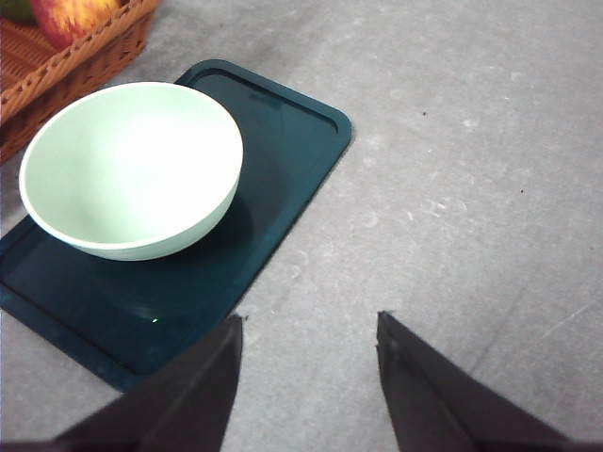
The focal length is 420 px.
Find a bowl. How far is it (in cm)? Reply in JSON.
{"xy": [128, 174], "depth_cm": 32.1}
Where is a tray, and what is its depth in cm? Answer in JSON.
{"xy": [120, 317], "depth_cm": 27.5}
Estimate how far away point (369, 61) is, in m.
0.419
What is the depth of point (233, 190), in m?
0.267
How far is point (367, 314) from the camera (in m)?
0.287
